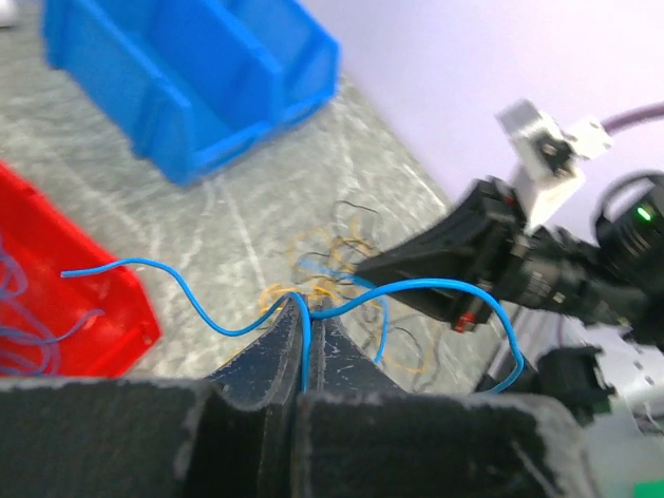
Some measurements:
depth reading for the spot at (560, 33) ... 0.643 m
the spot at (570, 203) depth from viewpoint ... 0.732 m
farther item, the spot at (74, 40) vs the spot at (62, 274) ... the spot at (74, 40)
camera-nearest of the spot at (296, 234) and the spot at (149, 246) ... the spot at (149, 246)
the spot at (324, 68) depth from viewpoint ... 0.655 m
Euclidean distance the spot at (570, 203) to the spot at (560, 33) ... 0.257 m
